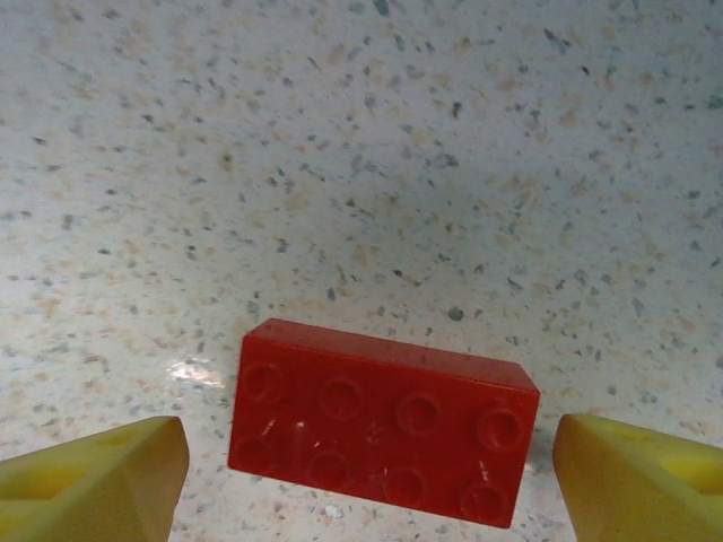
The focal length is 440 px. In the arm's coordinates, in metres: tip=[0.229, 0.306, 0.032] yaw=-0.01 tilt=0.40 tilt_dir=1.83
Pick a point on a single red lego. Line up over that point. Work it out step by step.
Single red lego: pixel (384, 424)
Going straight down, the gripper lands at: (369, 439)
Error right in the image ≈ 0.003 m
Error up in the image ≈ 0.003 m
Image right, in the arm's axes = (cos(yaw), sin(yaw)) = (cos(-0.01), sin(-0.01)) = (1.000, -0.010)
Image up, in the arm's axes = (-sin(yaw), cos(yaw)) = (0.010, 1.000)
Move = error right · image right + error up · image up = 0.003 · (1.000, -0.010) + 0.003 · (0.010, 1.000) = (0.003, 0.003) m
Target = tip + move = (0.229, 0.306) + (0.003, 0.003) = (0.232, 0.309) m
Distance to move = √(0.003² + 0.003²) = 0.004 m
Lined up already (within 0.02 m)? 0.004 < 0.02, so yes
